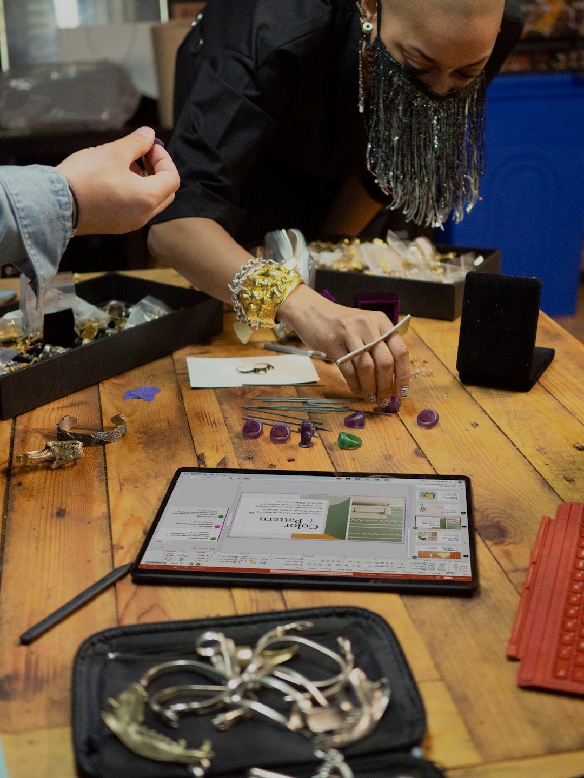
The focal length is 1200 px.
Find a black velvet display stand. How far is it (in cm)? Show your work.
Location: (502, 333)
Opposite edges: (498, 275), (503, 387)
Span in the image = √((503 - 498)² + (387 - 275)²) = 112 px
True span ≈ 12.8 cm
Depth = focal length × true span / span in the image = 1200 × 12.8 / 112 = 137.1 cm
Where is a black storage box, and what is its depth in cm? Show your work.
Location: (410, 288)
Opposite edges: (316, 290), (500, 272)
Span in the image = √((500 - 316)² + (290 - 272)²) = 185 px
True span ≈ 24.7 cm
Depth = focal length × true span / span in the image = 1200 × 24.7 / 185 = 160.2 cm
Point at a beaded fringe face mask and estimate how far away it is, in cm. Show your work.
Location: (422, 139)
Opposite edges: (375, 39), (459, 219)
Span in the image = √((459 - 375)² + (219 - 39)²) = 199 px
True span ≈ 25.9 cm
Depth = focal length × true span / span in the image = 1200 × 25.9 / 199 = 156.2 cm
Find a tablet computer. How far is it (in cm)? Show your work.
Location: (311, 530)
Opposite edges: (150, 528), (472, 533)
Span in the image = √((472 - 150)² + (533 - 528)²) = 322 px
True span ≈ 29.3 cm
Depth = focal length × true span / span in the image = 1200 × 29.3 / 322 = 109.2 cm
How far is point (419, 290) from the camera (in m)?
1.593
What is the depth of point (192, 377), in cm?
143.0
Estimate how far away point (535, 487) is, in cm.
116.3
